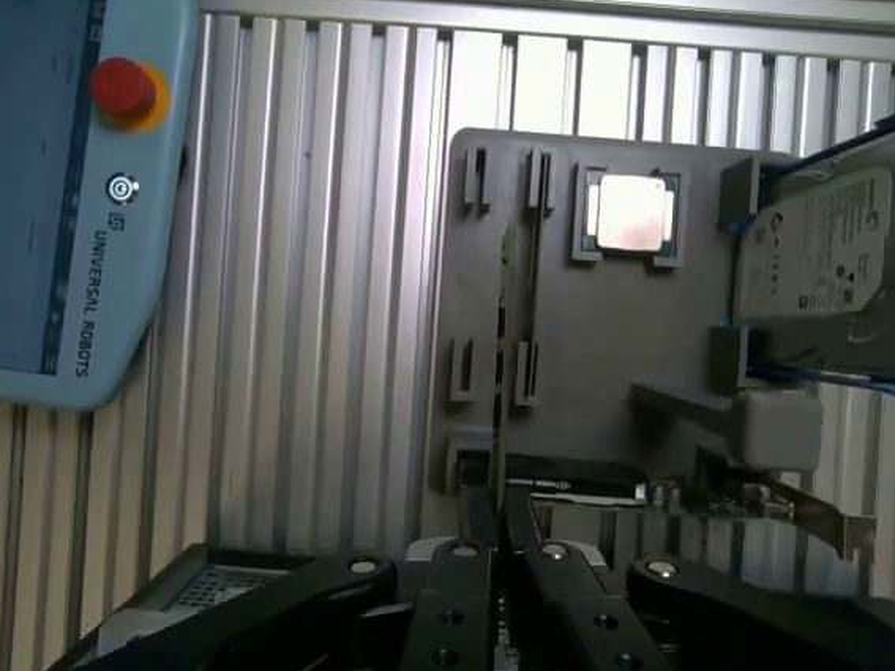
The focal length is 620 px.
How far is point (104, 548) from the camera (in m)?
0.366
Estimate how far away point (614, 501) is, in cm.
29.3
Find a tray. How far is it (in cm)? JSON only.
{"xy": [600, 356], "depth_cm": 36.7}
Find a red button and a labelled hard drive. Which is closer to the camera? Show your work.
Red button: pixel (123, 89), depth ≈ 31.2 cm
Labelled hard drive: pixel (843, 261), depth ≈ 27.0 cm
Comparison: 27.0 < 31.2
Closer: labelled hard drive
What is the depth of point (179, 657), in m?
0.078
